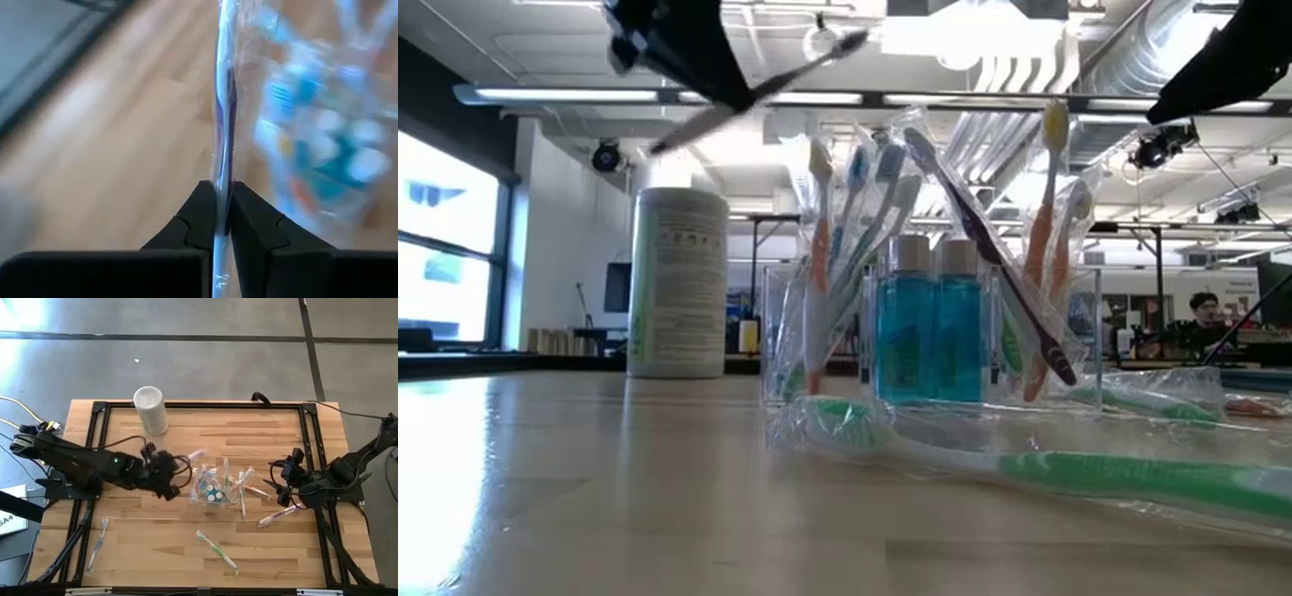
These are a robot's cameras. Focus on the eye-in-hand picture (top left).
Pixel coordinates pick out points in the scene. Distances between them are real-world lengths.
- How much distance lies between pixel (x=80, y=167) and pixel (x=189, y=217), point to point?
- 318 mm
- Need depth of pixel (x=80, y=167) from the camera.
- 350 mm
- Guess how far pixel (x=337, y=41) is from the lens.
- 401 mm
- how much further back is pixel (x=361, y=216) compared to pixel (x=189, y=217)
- 213 mm
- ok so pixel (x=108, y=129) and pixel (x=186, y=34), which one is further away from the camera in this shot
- pixel (x=186, y=34)
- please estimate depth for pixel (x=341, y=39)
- 403 mm
